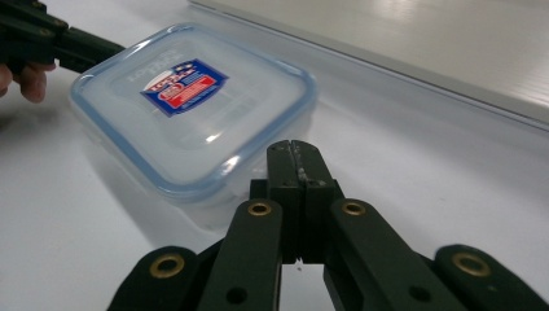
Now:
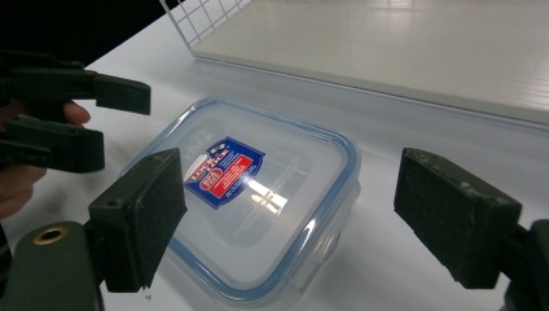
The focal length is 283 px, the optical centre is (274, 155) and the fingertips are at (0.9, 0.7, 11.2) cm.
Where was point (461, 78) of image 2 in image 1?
[461, 63]
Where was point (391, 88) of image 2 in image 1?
[389, 62]
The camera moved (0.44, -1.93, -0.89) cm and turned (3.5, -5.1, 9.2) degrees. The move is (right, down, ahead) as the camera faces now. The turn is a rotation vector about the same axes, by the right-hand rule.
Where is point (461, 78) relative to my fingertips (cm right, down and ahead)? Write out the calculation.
Match in image 1: (461, 63)
Lens distortion: small
Without the rotation = (461, 63) rotated by (-3.5, 5.1, -9.2) degrees = (478, 45)
Parallax in y = 45 - 78 = -33 px
Pixels from centre = 45 - 155 = -110 px
Depth = (focal length * move down - pixels from centre * move ahead) / parallax = (283 * (-1.93) - (-110) * (-0.89)) / (-33) = (-546.19 - 97.9) / (-33) = -644.09 / (-33) = 19.5 cm
Right of the camera: about 13.1 cm
Down from the camera: about -5.4 cm
From the fingertips = (right, down, depth) - fingertips = (13.1, -5.4, 19.5) - (0.9, 0.7, 11.2) = (12.2, -6.1, 8.3) cm
Is that point where the fingertips would close? no
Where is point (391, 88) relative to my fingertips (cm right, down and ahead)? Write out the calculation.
Match in image 1: (389, 62)
Lens distortion: small
Without the rotation = (389, 62) rotated by (-3.5, 5.1, -9.2) degrees = (401, 58)
Parallax in y = 58 - 88 = -30 px
Pixels from centre = 58 - 155 = -97 px
Depth = (focal length * move down - pixels from centre * move ahead) / parallax = (283 * (-1.93) - (-97) * (-0.89)) / (-30) = (-546.19 - 86.33) / (-30) = -632.52 / (-30) = 21.1 cm
Right of the camera = (x - centre x) * depth / focal length = (391 - 274) * 21.1 / 283 = 8.7 cm
Down from the camera = (y - centre y) * depth / focal length = (88 - 155) * 21.1 / 283 = -5.0 cm
From the fingertips = (right, down, depth) - fingertips = (8.7, -5.0, 21.1) - (0.9, 0.7, 11.2) = (7.8, -5.7, 9.9) cm
Is that point where the fingertips would close? no
